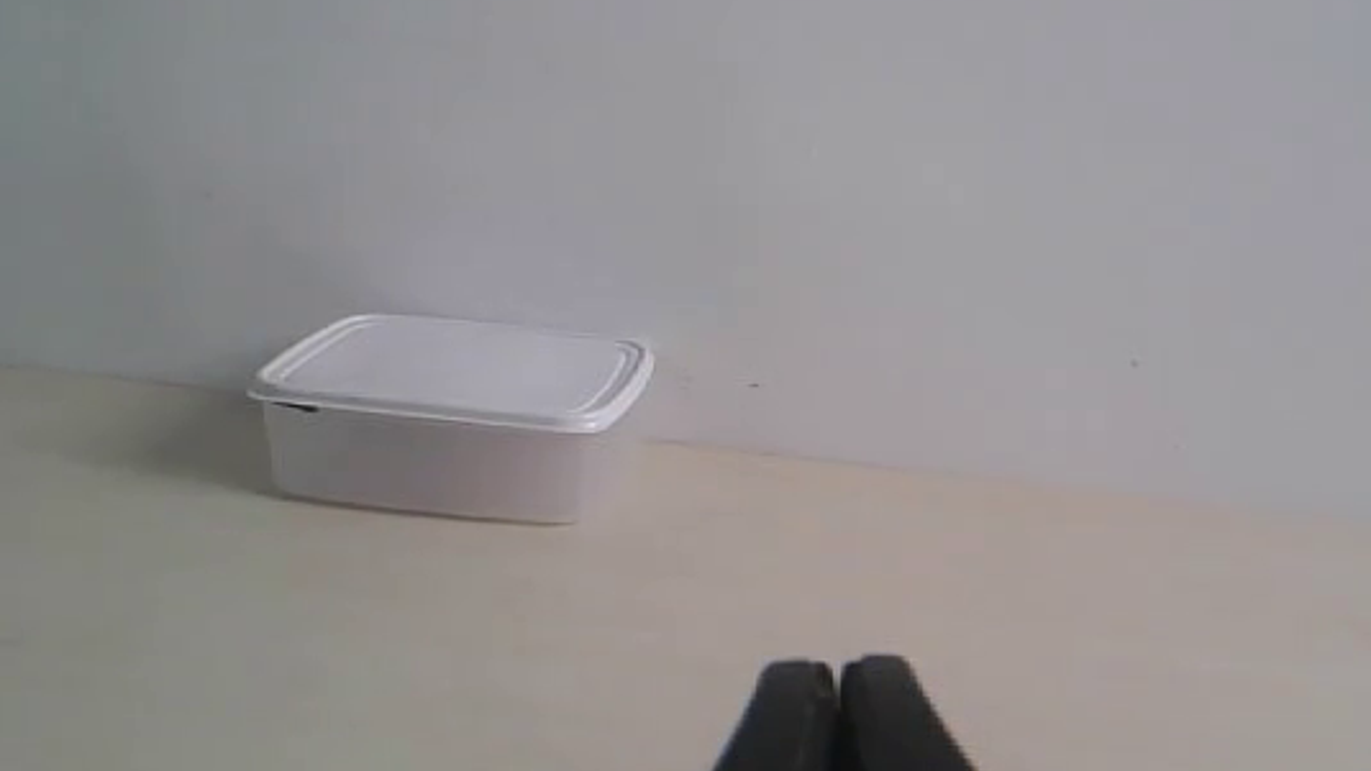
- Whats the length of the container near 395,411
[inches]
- 7.3 in
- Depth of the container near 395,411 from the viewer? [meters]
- 0.622 m
